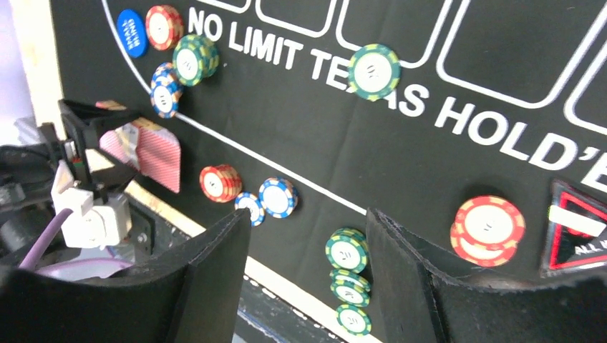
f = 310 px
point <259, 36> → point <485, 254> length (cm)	24.9
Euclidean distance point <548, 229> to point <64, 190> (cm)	38.6
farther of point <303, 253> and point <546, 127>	point <303, 253>
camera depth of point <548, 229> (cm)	20.6
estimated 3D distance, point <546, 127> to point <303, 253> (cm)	23.5
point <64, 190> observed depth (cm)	27.5
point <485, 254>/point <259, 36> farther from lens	point <259, 36>
